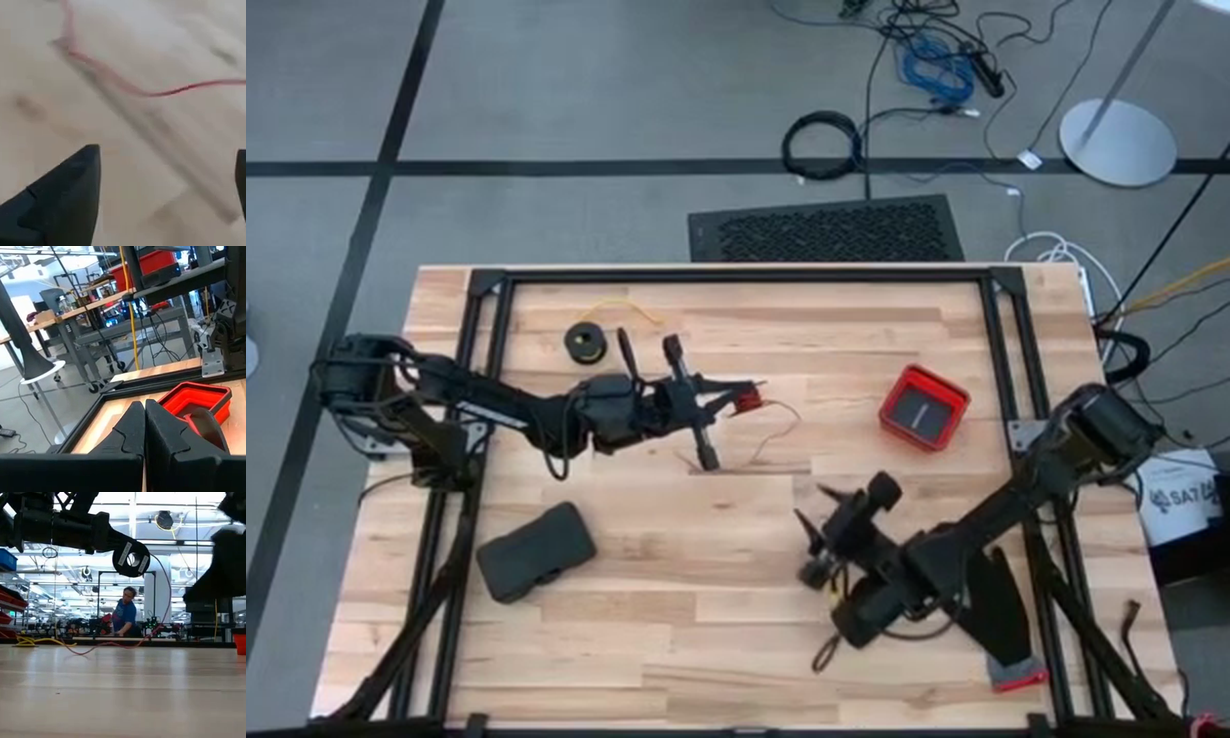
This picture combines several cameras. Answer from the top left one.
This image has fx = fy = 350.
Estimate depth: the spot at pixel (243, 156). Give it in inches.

4.0

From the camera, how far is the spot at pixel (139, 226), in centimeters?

18.8

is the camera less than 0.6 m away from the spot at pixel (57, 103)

yes

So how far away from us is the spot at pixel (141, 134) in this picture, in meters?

0.234

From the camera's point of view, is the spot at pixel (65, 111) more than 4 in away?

yes

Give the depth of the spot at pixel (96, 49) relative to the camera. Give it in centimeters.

29.1

